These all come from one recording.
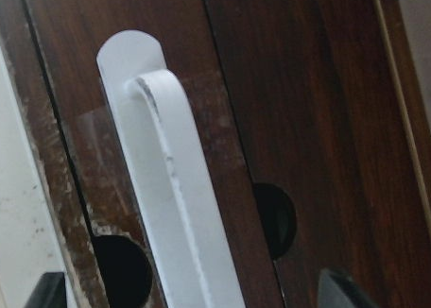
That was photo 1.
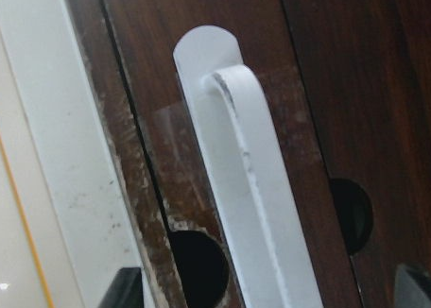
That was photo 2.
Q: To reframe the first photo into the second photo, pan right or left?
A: left
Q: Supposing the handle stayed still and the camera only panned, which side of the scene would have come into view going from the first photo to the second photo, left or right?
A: left
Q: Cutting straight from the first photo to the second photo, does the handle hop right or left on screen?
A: right
